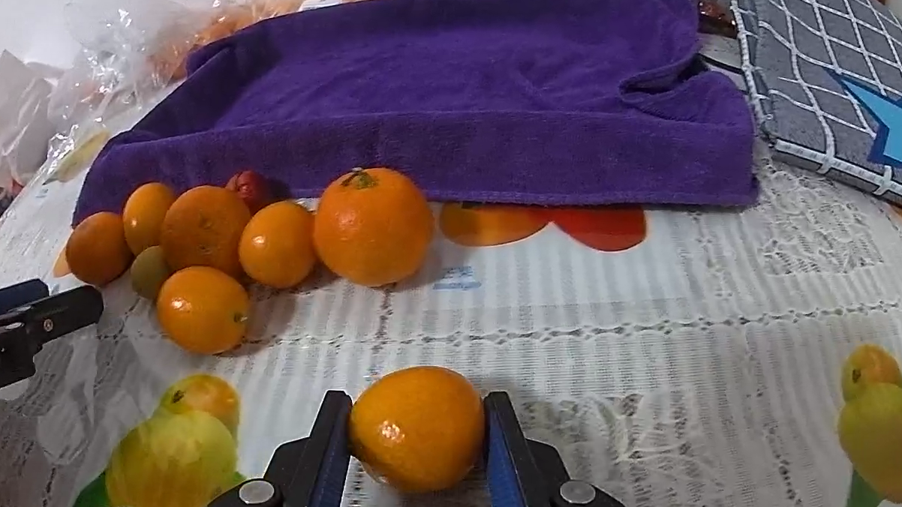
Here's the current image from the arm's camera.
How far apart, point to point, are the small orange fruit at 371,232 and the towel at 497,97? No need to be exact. 13cm
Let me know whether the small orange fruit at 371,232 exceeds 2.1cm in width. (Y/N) Y
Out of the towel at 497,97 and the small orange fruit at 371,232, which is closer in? the small orange fruit
